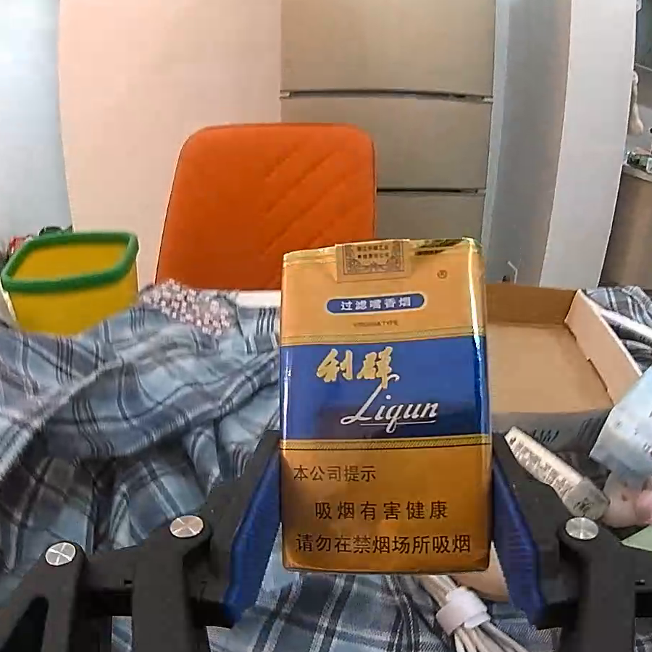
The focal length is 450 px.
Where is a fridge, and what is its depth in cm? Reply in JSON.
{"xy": [387, 11], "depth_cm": 84.5}
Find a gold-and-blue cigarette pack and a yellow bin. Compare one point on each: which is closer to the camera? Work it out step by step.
Gold-and-blue cigarette pack: at (382, 325), depth ≈ 10.8 cm
Yellow bin: at (64, 283), depth ≈ 31.0 cm
Depths: 10.8 < 31.0
Closer to the camera: gold-and-blue cigarette pack
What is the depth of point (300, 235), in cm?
65.0
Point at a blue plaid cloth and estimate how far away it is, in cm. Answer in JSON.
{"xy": [117, 427], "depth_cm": 21.8}
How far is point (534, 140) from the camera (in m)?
1.278
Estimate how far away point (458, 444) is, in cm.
9.9
